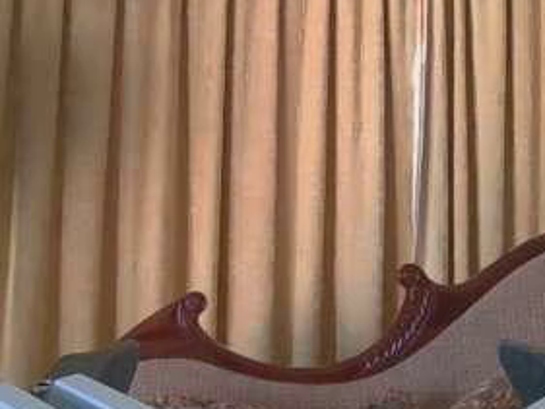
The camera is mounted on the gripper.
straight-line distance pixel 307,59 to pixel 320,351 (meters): 0.96
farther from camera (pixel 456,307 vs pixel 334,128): pixel 334,128
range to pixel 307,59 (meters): 2.53
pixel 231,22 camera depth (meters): 2.52
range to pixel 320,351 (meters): 2.50
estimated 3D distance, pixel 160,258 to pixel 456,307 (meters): 0.97
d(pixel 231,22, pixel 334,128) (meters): 0.49
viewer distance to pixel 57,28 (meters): 2.47
